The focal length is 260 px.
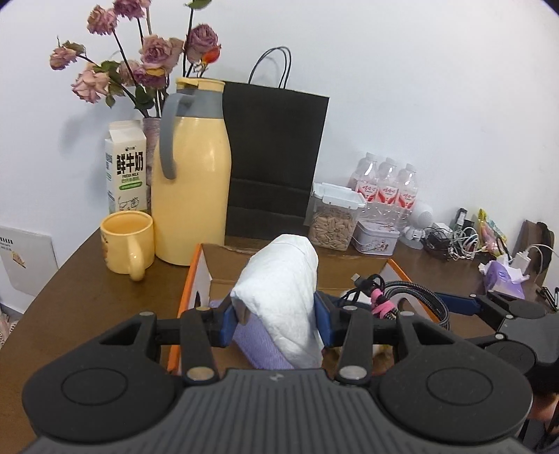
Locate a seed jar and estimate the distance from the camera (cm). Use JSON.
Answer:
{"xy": [332, 220], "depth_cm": 56.5}

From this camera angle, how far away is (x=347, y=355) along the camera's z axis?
0.067m

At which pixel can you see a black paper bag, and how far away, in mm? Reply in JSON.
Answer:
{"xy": [273, 164], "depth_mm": 527}

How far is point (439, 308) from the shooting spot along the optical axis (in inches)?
8.61

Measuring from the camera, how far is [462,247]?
0.688 meters

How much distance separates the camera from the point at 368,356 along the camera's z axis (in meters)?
0.066

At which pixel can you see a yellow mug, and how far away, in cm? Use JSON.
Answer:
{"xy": [128, 241], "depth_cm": 35.1}

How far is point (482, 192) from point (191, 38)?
0.961m

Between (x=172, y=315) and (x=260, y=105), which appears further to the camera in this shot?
(x=260, y=105)

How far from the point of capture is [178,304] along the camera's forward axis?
352mm

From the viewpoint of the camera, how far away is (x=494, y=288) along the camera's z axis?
0.456 metres

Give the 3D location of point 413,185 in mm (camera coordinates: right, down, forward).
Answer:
(373, -132, 640)

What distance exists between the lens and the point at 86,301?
0.303 meters

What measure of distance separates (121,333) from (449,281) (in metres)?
0.682

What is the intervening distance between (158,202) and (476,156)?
2.969 feet

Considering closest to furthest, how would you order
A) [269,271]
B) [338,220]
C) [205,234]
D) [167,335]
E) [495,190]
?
[167,335], [269,271], [205,234], [338,220], [495,190]

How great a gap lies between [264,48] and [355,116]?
0.929 feet

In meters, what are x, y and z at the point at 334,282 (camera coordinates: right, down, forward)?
(0.100, 0.086, 0.444)

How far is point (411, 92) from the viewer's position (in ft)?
1.841

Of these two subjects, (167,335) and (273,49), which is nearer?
(167,335)

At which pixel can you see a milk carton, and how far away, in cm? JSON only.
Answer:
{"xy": [126, 168], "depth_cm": 43.3}

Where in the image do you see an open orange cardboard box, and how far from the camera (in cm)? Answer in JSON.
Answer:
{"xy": [196, 269], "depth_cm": 33.0}

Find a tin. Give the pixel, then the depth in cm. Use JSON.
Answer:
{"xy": [376, 238], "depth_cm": 59.2}
